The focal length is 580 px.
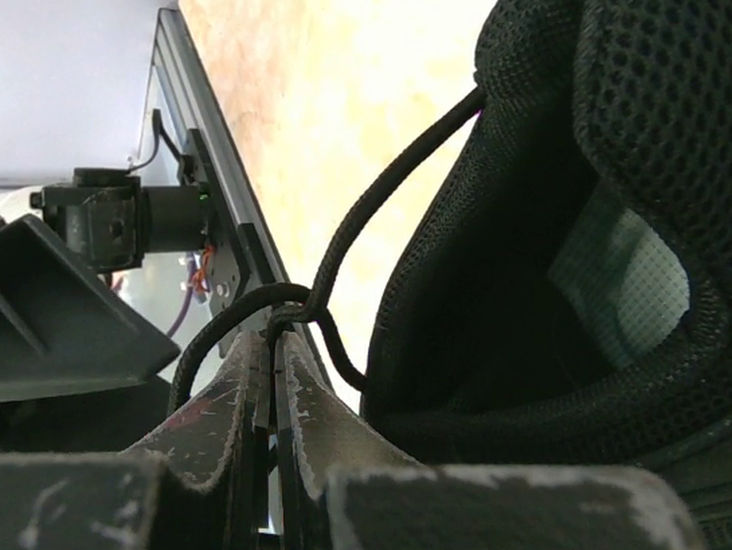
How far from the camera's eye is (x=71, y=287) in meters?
0.155

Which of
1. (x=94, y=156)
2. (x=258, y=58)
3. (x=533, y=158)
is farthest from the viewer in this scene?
(x=94, y=156)

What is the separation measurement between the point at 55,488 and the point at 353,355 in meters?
0.321

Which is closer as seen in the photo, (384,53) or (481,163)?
(481,163)

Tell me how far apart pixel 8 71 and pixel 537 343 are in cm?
74.0

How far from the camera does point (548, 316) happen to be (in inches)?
5.86

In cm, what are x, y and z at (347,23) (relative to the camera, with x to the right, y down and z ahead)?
(-1.1, -14.2, 32.6)

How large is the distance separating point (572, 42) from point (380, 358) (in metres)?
0.076

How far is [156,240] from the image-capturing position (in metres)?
0.502

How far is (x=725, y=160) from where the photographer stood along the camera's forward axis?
0.217 ft

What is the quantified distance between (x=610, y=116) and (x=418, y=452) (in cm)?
7.6

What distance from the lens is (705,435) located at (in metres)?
0.089

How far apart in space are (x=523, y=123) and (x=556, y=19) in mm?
37

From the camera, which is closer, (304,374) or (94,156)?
(304,374)

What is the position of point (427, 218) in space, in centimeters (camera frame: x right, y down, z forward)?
(1.4, -1.3, 13.8)

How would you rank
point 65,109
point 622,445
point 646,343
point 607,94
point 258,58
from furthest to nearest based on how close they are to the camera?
point 65,109 > point 258,58 > point 646,343 > point 622,445 > point 607,94

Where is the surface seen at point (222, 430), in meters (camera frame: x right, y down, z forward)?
(-0.021, 0.022, 0.082)

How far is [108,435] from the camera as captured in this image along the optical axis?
0.530ft

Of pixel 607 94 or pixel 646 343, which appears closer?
pixel 607 94

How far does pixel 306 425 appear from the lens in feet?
0.280

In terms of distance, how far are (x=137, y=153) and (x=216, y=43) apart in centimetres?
36.3

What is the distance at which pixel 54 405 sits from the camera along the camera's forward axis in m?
0.165

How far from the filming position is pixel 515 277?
14.9 cm
